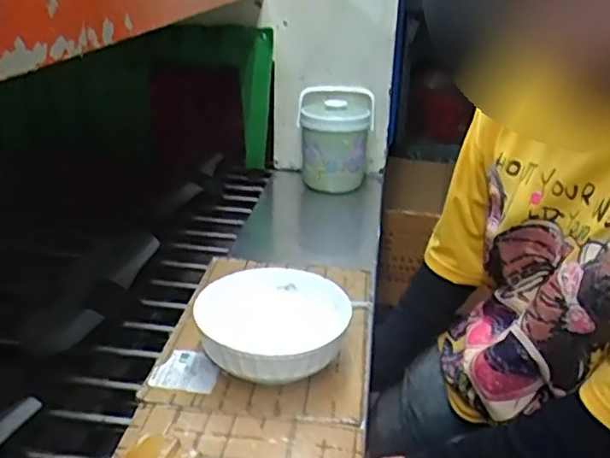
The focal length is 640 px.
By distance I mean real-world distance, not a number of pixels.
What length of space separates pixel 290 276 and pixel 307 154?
545mm

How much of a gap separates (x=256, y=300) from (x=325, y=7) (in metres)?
0.701

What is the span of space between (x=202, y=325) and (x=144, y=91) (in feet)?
2.059

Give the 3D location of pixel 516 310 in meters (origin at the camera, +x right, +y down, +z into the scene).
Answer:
(0.245, 0.094, 0.745)

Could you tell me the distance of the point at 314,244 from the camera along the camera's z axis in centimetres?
143.4

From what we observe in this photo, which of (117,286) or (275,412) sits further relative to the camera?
(117,286)

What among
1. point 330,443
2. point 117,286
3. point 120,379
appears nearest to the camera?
point 330,443

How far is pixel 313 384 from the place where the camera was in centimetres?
72.3

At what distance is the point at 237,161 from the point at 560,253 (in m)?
0.937

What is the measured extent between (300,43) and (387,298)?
0.736 m

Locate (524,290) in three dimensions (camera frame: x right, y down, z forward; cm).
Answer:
(24.7, 6.8, 72.2)

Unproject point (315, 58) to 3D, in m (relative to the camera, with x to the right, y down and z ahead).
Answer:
(0.022, -0.358, 1.354)

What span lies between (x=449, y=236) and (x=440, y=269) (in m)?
0.051

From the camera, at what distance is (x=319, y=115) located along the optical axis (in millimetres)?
1251

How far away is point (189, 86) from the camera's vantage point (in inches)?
53.72

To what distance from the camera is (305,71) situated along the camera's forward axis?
4.523 feet

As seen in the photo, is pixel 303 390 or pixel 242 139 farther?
pixel 242 139

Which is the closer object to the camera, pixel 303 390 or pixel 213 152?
pixel 303 390

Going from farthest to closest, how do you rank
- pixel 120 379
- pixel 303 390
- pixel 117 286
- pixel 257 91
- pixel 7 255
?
pixel 257 91 > pixel 7 255 > pixel 117 286 > pixel 120 379 > pixel 303 390

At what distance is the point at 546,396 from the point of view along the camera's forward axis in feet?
2.221

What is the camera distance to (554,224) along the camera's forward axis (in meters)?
0.681

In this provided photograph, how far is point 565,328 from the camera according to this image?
23.63 inches

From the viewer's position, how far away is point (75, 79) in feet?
4.255
